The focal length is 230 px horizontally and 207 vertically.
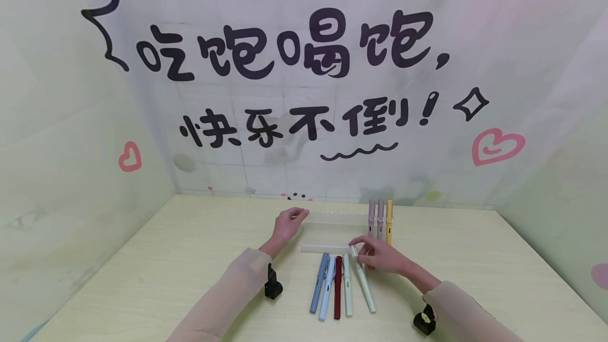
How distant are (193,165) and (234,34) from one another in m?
0.399

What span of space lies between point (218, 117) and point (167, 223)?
0.345 meters

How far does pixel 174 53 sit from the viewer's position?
1.553ft

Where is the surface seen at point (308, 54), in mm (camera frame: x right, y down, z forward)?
(-9, -263, 473)

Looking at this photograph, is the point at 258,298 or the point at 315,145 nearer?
the point at 258,298

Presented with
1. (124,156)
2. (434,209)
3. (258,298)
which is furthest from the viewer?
(434,209)

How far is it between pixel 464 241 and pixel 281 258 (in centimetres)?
46.9

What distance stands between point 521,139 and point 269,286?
68.9cm

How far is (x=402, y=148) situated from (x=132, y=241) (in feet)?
2.374

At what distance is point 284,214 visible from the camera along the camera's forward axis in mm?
531

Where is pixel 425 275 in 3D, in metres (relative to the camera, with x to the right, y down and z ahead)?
(0.194, 0.203, 0.392)

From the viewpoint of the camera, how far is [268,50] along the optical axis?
0.463m

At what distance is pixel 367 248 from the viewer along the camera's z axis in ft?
1.666

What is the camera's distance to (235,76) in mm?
496

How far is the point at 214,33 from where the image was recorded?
446 millimetres

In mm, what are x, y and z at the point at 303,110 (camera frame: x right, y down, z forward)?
(-21, -154, 539)

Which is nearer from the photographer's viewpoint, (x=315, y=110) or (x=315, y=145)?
(x=315, y=110)

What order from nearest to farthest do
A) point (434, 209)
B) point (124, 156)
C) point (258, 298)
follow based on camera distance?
1. point (258, 298)
2. point (124, 156)
3. point (434, 209)

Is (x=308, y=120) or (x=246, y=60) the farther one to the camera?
(x=308, y=120)

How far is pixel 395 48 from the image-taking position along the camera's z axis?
452mm

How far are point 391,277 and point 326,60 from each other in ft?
1.703

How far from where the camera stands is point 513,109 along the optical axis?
1.678 feet

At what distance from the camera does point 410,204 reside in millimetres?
712
